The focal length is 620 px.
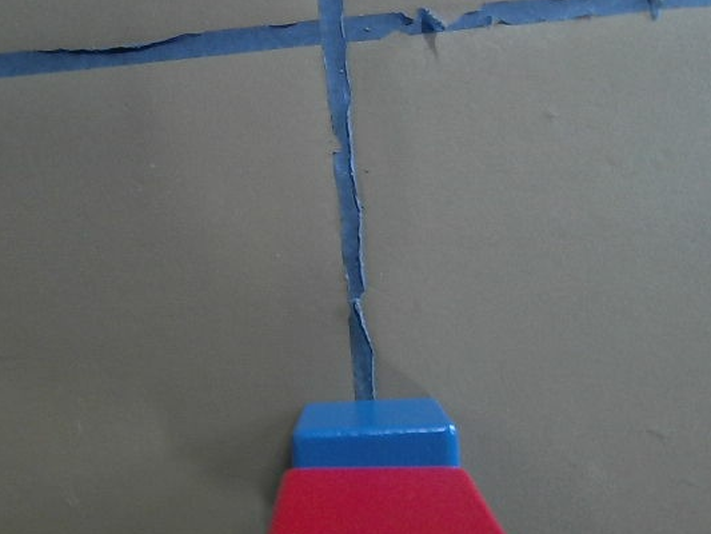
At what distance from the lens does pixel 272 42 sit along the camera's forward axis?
240 mm

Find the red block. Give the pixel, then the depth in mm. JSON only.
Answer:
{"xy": [388, 518], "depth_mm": 142}

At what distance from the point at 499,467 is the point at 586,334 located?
0.060 metres

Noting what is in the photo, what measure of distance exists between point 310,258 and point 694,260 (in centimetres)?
14.6

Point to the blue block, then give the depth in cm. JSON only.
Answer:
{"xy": [372, 433], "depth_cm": 18.6}

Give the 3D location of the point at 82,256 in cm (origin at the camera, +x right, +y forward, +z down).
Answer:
(-10.6, 23.7, -0.4)

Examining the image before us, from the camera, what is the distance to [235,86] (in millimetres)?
239

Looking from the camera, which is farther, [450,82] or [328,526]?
[450,82]

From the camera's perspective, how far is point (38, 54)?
0.239m

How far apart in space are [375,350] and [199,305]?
0.228 feet

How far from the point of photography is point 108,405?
23.5 cm

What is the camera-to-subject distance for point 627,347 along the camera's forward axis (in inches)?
9.36

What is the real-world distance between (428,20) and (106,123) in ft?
0.434

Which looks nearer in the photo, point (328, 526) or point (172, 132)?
point (328, 526)

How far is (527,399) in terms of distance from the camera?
237 millimetres

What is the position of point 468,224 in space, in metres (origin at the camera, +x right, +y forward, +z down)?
(0.043, 0.239, -0.016)

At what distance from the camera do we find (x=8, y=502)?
0.233 meters

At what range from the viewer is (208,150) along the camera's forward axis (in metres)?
0.239
